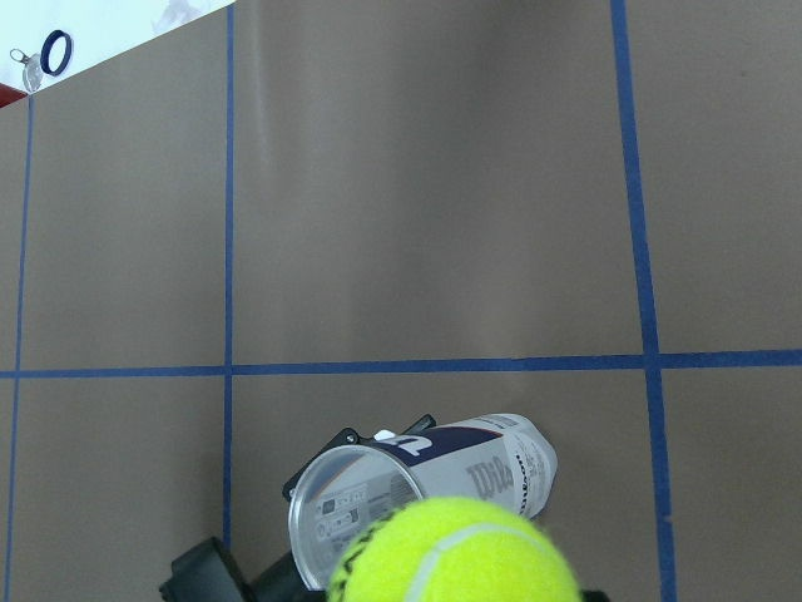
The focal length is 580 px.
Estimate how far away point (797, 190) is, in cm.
36.1
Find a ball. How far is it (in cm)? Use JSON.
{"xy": [441, 548], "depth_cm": 12.6}
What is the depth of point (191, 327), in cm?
62.5
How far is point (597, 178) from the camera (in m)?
0.42
